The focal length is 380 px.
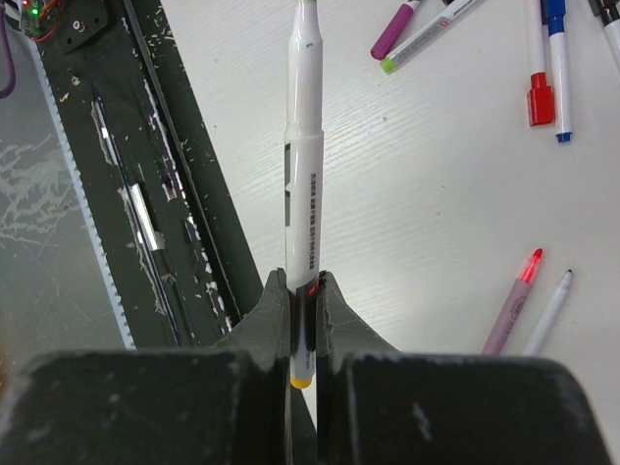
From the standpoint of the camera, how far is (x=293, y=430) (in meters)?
0.064

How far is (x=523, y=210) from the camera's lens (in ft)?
0.887

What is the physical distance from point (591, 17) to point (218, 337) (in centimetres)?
37.7

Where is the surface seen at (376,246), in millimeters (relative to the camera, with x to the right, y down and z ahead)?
(53, 11, 306)

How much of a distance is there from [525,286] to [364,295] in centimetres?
11.6

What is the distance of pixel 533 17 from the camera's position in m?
0.259

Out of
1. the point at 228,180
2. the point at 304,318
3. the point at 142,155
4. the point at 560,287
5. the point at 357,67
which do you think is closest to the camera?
the point at 304,318

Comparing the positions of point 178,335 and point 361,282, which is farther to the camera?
point 178,335

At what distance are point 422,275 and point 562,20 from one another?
196 millimetres

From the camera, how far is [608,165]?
0.253 metres

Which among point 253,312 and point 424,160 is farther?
point 424,160

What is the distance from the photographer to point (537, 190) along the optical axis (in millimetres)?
267

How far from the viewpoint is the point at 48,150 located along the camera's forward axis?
1.356ft

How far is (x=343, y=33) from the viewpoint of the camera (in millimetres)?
308

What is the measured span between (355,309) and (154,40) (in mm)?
323

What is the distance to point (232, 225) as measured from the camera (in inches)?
13.91

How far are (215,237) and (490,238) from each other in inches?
9.31

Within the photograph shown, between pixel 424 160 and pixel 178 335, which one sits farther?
pixel 178 335

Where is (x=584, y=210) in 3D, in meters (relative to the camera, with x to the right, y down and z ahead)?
(0.187, -0.015, 0.258)

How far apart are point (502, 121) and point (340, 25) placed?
0.147m

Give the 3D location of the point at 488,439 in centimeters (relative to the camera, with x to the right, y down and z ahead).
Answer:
(1.4, 1.7, 3.0)

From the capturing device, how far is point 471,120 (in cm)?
28.0

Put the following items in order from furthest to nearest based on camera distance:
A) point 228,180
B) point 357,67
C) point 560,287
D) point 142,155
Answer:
1. point 142,155
2. point 228,180
3. point 357,67
4. point 560,287
